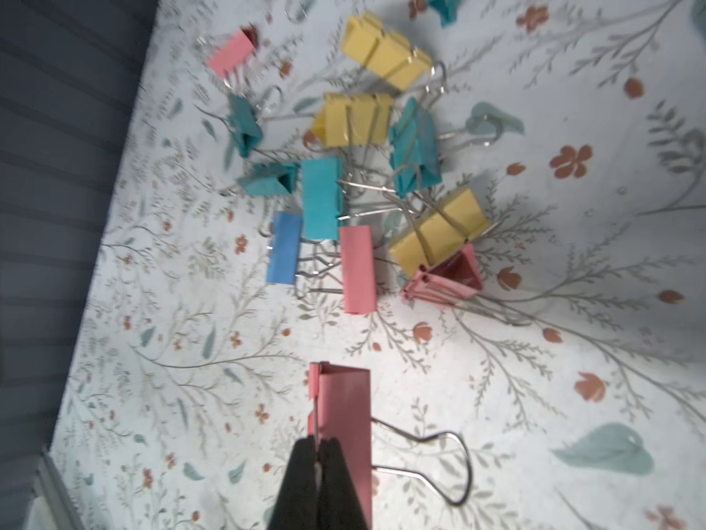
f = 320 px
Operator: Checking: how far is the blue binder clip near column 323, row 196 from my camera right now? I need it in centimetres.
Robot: Around 21.2 centimetres.
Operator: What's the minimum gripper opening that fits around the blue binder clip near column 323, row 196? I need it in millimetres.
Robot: Somewhere near 29 millimetres.
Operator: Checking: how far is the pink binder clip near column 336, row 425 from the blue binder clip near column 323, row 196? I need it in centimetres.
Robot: approx 14.7 centimetres
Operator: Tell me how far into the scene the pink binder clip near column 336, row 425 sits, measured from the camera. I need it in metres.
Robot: Roughly 0.099 metres from the viewpoint.
